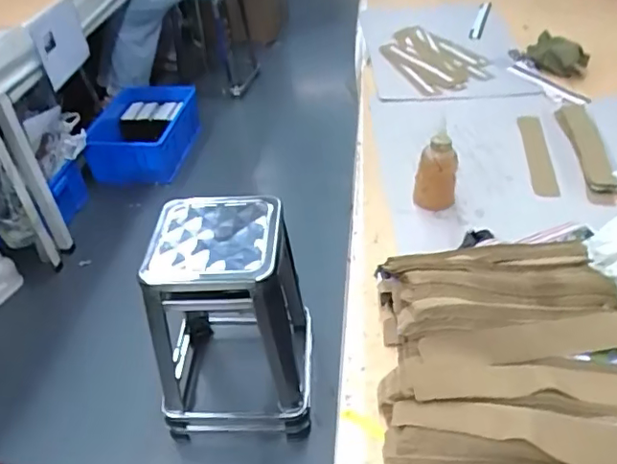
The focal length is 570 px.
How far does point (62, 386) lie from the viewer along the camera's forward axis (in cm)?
192.0

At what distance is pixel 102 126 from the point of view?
2.470 meters

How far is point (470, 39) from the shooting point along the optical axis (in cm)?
133.6

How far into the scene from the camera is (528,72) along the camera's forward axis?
119.8 cm

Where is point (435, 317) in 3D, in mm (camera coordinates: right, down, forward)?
(142, 96, 638)

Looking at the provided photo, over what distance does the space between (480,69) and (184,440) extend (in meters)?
1.132

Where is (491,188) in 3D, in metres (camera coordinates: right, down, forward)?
(0.291, -0.070, 0.908)

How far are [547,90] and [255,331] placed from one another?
1.046 m

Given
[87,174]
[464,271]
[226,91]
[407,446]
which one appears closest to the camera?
[407,446]

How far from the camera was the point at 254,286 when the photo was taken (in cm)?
111.7

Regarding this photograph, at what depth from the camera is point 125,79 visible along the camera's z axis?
2.468 meters

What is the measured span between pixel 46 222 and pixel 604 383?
1643 mm

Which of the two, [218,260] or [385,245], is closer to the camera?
[385,245]

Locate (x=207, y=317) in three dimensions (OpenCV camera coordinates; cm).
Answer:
(-29.4, 25.0, 165.7)

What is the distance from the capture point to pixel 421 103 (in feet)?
3.766

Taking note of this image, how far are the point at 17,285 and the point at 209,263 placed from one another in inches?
39.67

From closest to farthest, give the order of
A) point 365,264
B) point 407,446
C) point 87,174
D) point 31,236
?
point 407,446, point 365,264, point 31,236, point 87,174

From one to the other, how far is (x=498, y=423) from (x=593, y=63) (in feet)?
2.835

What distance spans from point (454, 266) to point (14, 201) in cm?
142.1

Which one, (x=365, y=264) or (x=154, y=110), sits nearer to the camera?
(x=365, y=264)

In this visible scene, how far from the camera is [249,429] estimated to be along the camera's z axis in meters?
1.405

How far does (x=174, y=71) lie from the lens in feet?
9.034

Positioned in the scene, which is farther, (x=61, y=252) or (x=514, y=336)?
(x=61, y=252)
